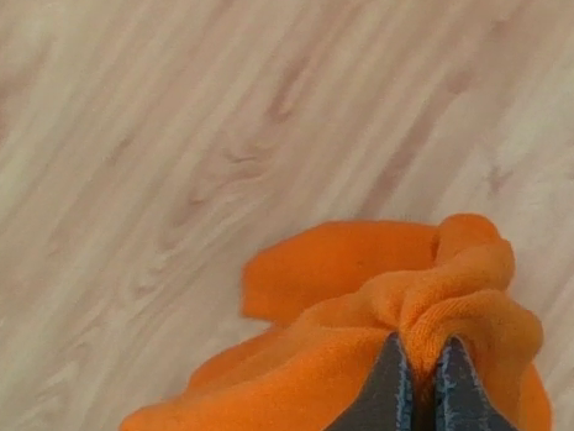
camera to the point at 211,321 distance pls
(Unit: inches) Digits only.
22.4
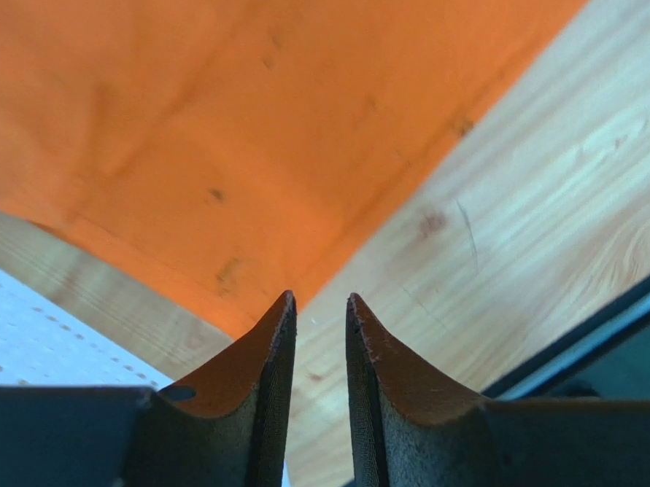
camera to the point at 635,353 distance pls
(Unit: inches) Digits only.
11.7
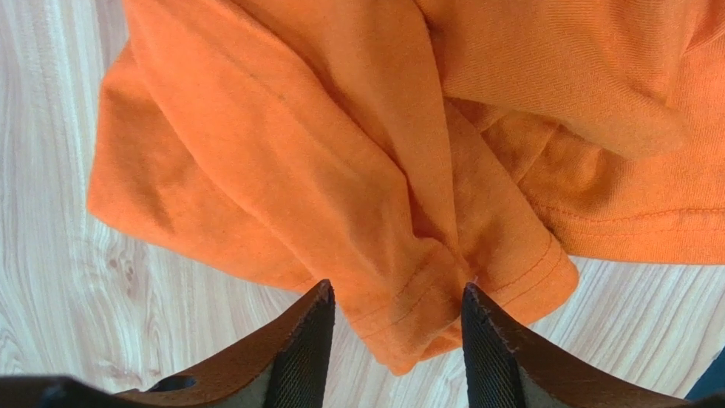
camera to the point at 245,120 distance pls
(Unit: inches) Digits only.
6.0
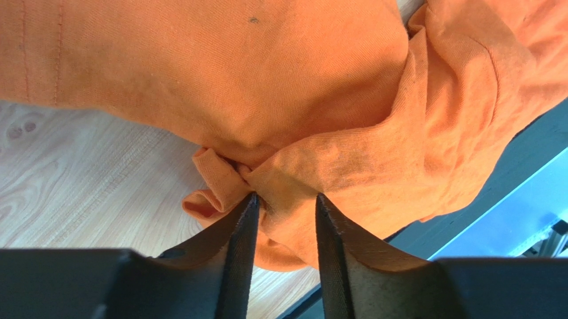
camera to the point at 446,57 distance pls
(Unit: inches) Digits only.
5.2
